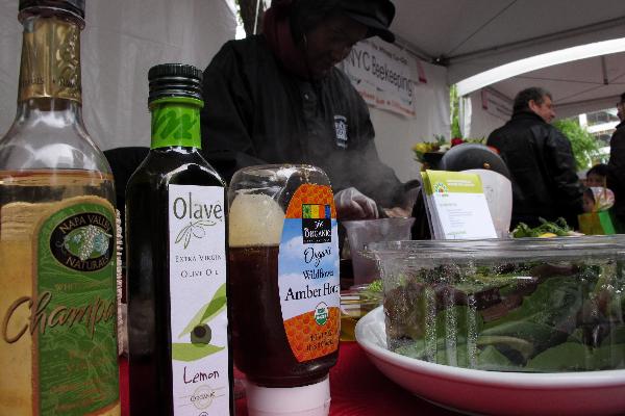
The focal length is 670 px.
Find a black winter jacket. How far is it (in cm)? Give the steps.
Pixel: (289, 121)
Opposite edges: (205, 79), (401, 185)
Apparent size = sqrt((401 - 205)^2 + (185 - 79)^2) = 223 px
Real size ≈ 68.0 cm
Distance from the camera = focal length * real size / apparent size = 670 * 68.0 / 223 = 204.3 cm
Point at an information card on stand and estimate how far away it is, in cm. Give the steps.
Pixel: (456, 206)
Opposite edges: (428, 171), (482, 237)
Apparent size = sqrt((482 - 428)^2 + (237 - 171)^2) = 85 px
Real size ≈ 15.8 cm
Distance from the camera = focal length * real size / apparent size = 670 * 15.8 / 85 = 124.5 cm
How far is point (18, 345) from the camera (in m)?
0.743
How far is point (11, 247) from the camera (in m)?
0.746
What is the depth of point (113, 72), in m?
2.077
